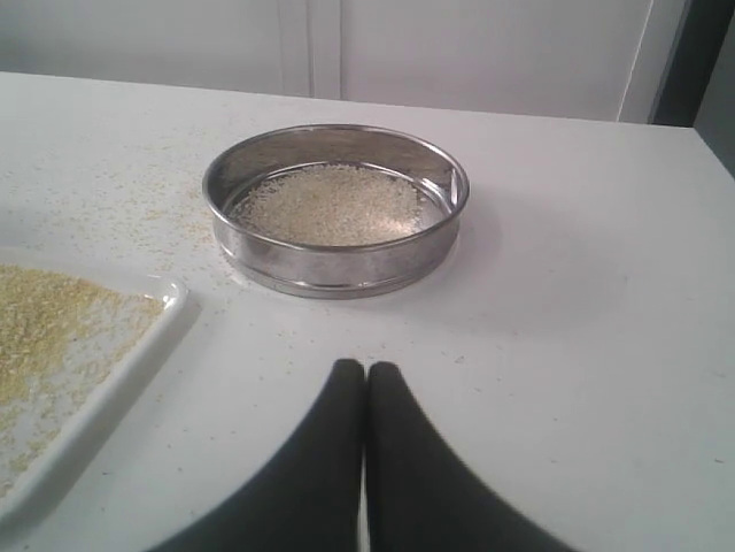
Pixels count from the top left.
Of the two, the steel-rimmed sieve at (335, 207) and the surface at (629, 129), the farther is the surface at (629, 129).
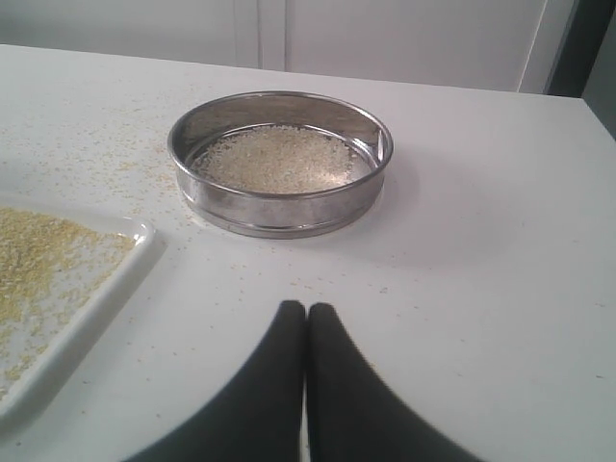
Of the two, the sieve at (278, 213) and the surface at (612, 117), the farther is the surface at (612, 117).
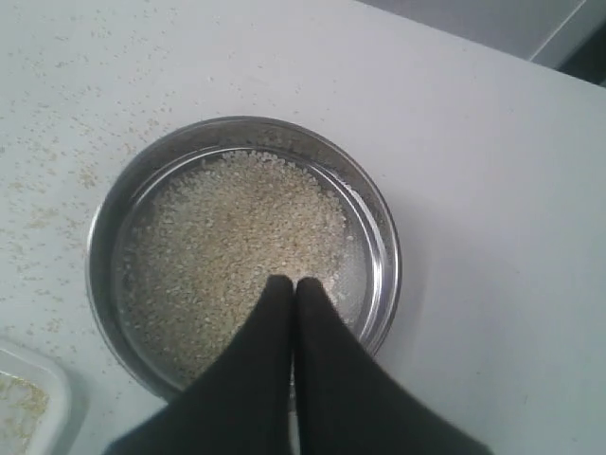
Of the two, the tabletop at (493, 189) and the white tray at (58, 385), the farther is the tabletop.
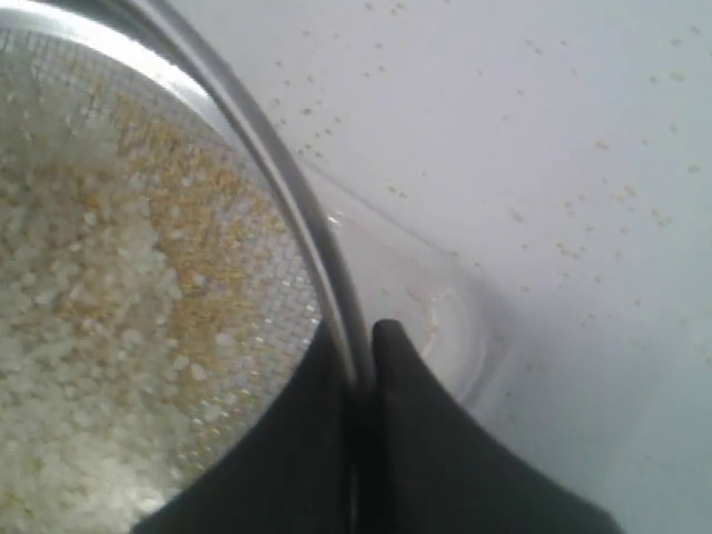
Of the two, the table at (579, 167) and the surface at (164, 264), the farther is the table at (579, 167).
